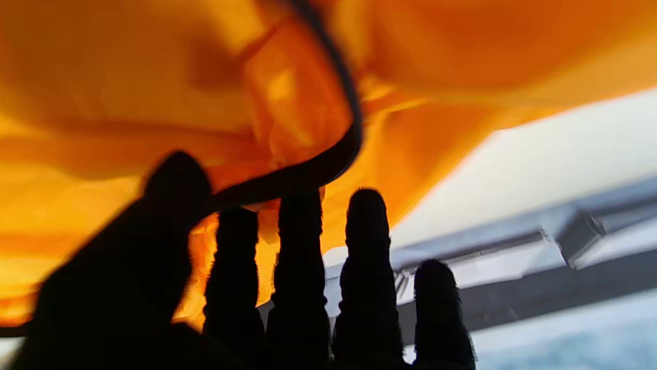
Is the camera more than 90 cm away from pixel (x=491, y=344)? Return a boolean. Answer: False
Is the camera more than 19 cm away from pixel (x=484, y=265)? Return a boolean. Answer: True
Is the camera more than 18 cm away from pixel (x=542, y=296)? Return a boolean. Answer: True
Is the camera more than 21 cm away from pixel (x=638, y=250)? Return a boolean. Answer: True
